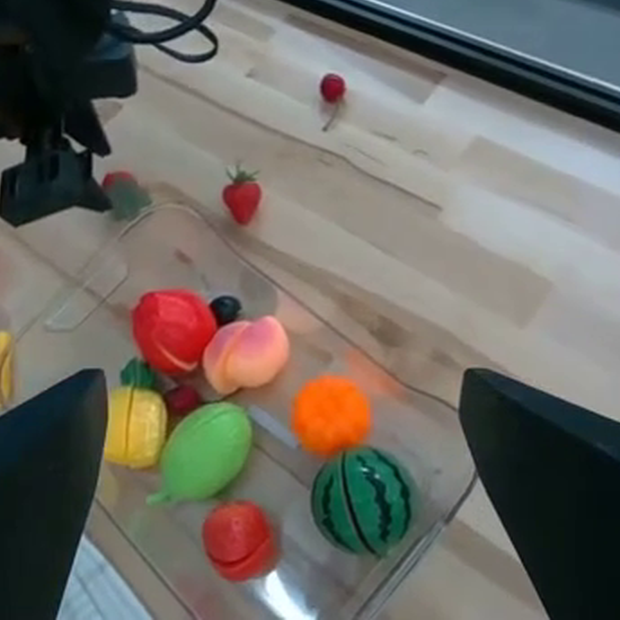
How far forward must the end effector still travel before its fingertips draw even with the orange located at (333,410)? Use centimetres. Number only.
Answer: 22.5
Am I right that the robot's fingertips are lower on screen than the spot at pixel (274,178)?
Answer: Yes.
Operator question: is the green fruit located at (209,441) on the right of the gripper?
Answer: No.
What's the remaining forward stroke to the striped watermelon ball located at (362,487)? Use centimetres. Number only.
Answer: 17.3
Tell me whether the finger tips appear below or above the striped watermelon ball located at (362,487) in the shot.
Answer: Above.
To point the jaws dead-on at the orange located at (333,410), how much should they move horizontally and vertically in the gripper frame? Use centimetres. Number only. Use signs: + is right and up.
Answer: [+4.5, -14.2]
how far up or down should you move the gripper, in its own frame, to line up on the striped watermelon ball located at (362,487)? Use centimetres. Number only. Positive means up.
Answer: -16.0
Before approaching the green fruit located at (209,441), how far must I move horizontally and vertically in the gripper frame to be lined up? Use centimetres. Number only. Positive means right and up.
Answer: [-3.4, -16.5]
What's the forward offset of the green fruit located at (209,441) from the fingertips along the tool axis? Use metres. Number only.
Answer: 0.224
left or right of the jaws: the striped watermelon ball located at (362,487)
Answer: right
